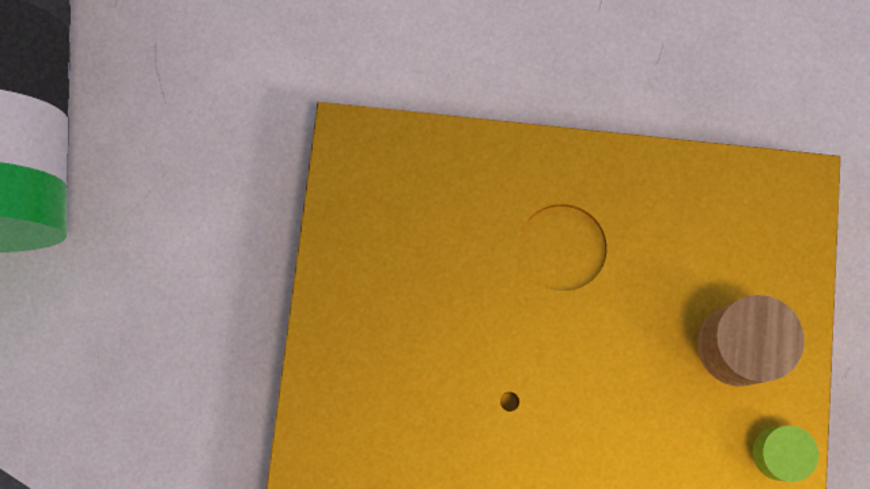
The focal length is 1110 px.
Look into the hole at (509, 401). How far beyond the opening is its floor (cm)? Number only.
1.0
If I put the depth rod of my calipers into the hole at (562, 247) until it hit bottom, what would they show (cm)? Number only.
0.3
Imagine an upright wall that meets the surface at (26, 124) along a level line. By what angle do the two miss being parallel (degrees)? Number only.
33
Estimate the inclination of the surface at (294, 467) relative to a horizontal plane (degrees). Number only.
0
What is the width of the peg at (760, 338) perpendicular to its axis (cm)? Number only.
2.4
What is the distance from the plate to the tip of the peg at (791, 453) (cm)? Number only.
1.1
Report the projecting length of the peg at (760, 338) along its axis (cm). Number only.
2.3
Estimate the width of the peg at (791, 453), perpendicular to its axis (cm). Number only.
1.5
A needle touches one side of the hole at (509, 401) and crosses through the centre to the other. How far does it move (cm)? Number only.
0.6
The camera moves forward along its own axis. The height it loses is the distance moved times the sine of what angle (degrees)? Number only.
80
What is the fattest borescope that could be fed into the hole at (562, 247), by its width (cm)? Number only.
2.6
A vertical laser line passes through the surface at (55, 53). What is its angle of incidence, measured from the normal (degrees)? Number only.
79
